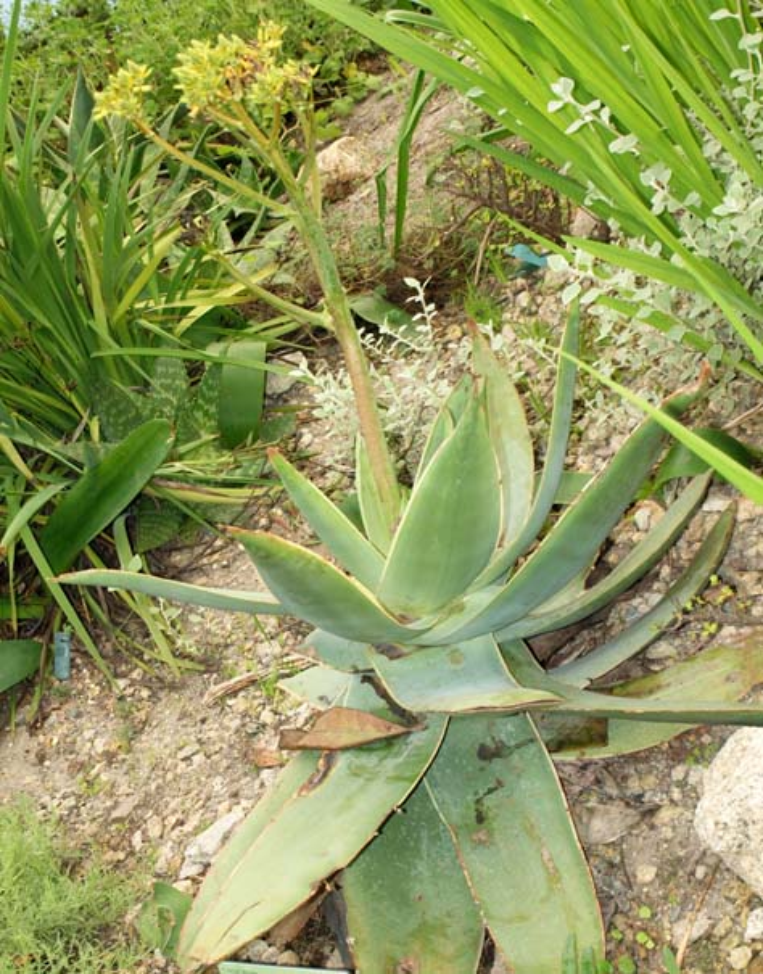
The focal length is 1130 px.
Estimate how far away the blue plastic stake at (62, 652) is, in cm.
232.2
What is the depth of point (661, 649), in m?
1.680
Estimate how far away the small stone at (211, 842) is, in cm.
180.6
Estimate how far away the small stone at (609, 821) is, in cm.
155.8
